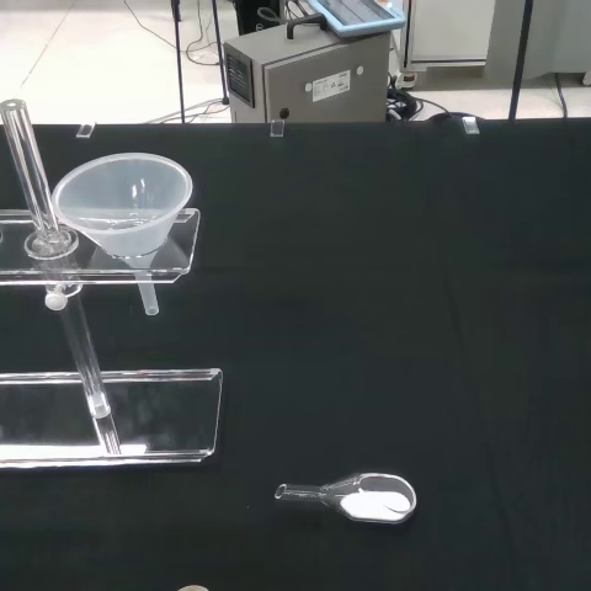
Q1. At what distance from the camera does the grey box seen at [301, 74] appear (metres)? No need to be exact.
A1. 1.70 m

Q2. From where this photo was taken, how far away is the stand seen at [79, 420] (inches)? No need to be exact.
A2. 25 in

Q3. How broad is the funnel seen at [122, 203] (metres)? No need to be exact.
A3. 0.08 m

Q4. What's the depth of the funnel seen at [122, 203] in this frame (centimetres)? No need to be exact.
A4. 52 cm

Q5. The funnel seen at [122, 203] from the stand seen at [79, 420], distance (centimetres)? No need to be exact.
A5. 22 cm

